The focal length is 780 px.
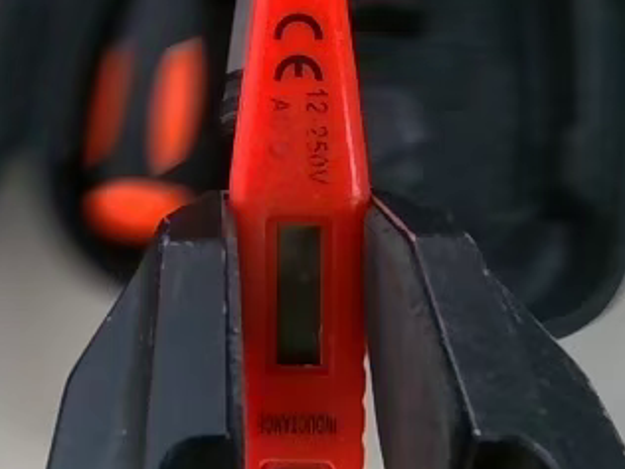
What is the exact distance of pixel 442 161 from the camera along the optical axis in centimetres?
20.6

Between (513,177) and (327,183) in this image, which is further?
(513,177)

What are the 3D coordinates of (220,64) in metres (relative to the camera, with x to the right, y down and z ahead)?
(-0.022, -0.040, 0.181)

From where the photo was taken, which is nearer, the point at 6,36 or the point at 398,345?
the point at 398,345

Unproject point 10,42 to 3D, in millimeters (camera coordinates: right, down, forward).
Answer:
(-68, -43, 166)

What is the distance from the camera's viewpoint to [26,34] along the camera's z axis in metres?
0.166

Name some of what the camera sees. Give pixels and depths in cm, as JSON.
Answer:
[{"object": "orange tester pen", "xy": [297, 196], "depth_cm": 9.0}]

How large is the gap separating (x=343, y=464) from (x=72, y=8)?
0.121 meters

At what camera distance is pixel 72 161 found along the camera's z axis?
16.7cm

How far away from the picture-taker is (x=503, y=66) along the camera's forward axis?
0.707 ft

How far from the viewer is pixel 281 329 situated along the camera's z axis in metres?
0.093

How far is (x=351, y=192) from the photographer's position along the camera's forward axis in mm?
91

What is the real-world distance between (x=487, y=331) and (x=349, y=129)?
0.101 feet

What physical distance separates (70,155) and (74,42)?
0.026m

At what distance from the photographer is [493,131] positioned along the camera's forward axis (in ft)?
0.693

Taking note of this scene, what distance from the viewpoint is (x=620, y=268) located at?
0.192m

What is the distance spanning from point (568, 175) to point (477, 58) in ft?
0.130
